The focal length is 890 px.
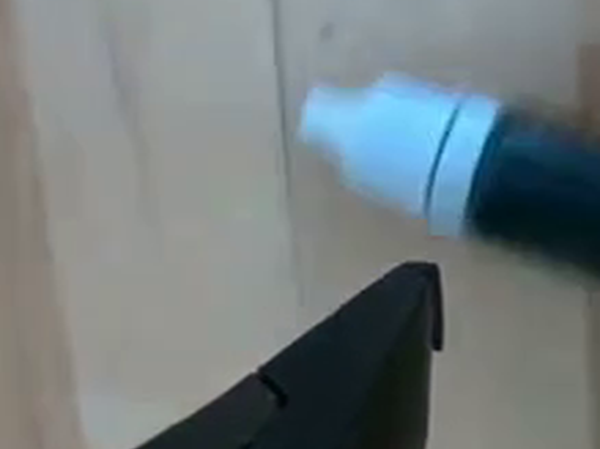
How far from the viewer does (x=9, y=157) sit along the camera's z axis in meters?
0.157

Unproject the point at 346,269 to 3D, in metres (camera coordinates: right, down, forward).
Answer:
(0.008, 0.007, 0.137)

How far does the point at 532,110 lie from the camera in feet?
0.385

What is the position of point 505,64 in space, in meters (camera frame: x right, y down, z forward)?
(0.028, -0.022, 0.117)

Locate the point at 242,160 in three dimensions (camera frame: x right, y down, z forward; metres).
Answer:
(-0.008, -0.010, 0.139)

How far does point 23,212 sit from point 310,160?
0.177 ft

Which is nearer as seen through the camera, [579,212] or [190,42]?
[579,212]

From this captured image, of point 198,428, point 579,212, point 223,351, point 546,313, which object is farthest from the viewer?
point 223,351

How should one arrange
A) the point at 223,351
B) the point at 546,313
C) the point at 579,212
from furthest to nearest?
1. the point at 223,351
2. the point at 546,313
3. the point at 579,212

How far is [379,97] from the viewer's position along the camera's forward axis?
11.7cm

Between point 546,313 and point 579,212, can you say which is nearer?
point 579,212

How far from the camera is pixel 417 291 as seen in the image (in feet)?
0.313

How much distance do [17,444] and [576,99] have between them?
4.71 inches

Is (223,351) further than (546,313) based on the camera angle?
Yes

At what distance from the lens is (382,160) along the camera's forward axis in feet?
0.375

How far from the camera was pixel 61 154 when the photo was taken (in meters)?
0.153

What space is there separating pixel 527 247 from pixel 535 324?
0.076ft

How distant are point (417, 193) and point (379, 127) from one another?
0.010 meters

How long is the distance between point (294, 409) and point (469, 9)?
0.067 meters

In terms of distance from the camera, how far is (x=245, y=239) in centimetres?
14.3

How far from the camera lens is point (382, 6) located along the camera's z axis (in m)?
0.122

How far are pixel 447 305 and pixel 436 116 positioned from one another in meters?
0.034

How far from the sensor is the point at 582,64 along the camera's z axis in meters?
0.113
